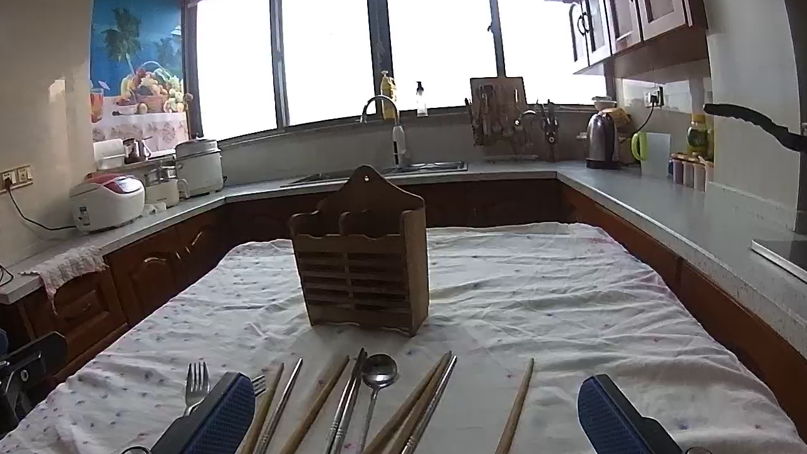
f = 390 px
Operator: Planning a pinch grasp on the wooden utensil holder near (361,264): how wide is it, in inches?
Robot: Roughly 6.2 in
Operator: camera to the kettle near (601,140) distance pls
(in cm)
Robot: Roughly 134.1 cm
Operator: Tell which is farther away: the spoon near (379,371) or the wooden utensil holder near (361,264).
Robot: The wooden utensil holder
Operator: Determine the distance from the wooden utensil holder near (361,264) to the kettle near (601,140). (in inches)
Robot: Roughly 51.5 in
